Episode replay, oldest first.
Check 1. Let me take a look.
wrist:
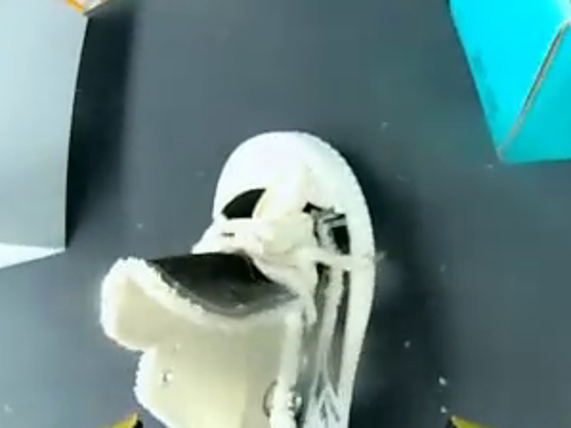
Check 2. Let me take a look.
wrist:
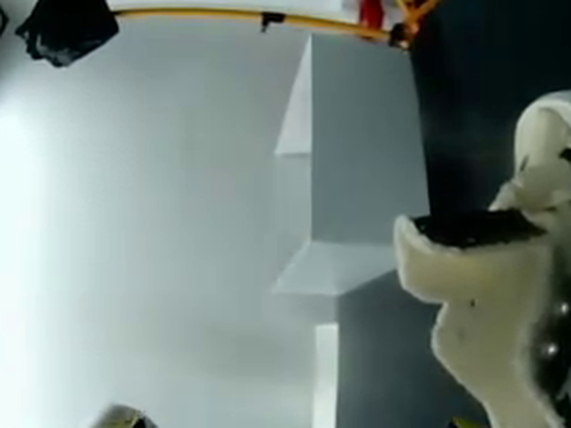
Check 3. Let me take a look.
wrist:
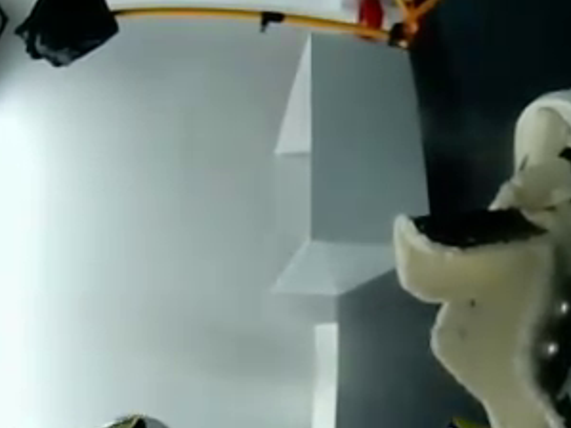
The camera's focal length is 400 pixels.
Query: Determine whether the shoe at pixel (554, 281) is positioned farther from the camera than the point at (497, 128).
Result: No.
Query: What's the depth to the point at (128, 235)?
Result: Around 1.62m.
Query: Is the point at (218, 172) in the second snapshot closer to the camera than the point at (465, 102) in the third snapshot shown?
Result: No.
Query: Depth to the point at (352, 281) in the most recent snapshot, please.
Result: Around 0.64m.
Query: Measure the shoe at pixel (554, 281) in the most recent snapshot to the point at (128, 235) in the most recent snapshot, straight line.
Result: Around 1.67m.
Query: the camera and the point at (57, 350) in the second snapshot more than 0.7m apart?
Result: Yes.
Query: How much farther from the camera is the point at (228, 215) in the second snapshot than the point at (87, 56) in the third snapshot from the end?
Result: 1.29m.
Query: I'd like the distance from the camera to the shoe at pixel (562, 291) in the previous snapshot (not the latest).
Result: Around 0.14m.
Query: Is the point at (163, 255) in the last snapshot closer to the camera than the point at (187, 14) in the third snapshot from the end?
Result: No.
